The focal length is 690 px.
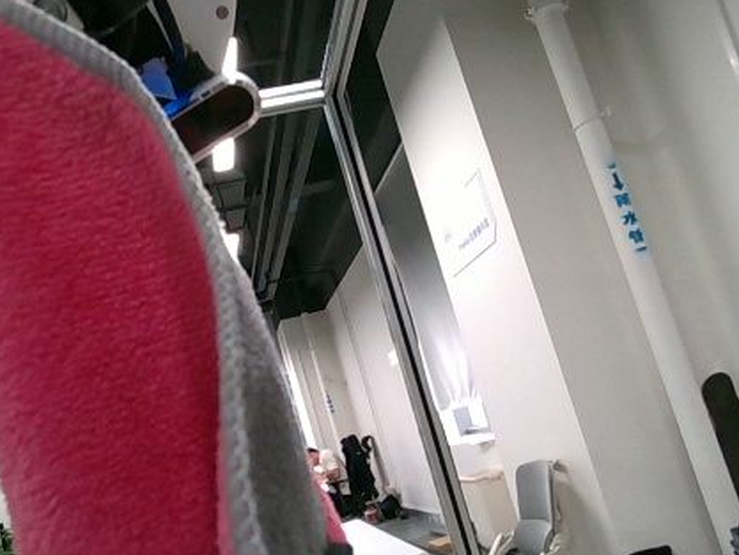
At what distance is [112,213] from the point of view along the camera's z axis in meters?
0.15

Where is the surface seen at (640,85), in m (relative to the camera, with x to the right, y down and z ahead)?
(1.101, -0.773, 2.852)

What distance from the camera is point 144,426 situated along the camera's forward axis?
0.468 feet

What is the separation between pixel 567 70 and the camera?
2770 mm

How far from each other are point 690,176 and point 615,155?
0.31 metres

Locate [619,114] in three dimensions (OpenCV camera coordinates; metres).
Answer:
(1.056, -0.685, 2.961)

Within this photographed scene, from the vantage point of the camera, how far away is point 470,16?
2.96m

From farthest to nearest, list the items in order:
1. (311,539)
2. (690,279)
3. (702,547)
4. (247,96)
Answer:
(690,279) → (702,547) → (247,96) → (311,539)

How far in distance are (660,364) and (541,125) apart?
1.08 meters

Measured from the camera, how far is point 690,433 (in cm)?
255.0

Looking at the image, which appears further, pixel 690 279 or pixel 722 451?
pixel 690 279

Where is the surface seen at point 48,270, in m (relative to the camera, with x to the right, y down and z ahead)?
(-0.068, -0.001, 0.145)

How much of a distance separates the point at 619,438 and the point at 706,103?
128.6 cm

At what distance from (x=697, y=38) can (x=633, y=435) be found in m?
1.48

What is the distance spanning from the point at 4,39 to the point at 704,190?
286.2 centimetres

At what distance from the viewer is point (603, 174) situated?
2739 mm

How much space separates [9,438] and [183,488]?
0.124 feet

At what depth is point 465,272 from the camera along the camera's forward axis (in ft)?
10.84

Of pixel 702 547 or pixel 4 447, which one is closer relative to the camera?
pixel 4 447

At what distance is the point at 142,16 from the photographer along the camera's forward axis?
31.6 cm

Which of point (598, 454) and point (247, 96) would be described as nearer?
point (247, 96)

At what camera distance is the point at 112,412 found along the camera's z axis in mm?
142

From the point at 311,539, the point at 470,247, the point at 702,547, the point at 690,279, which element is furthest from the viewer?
the point at 470,247
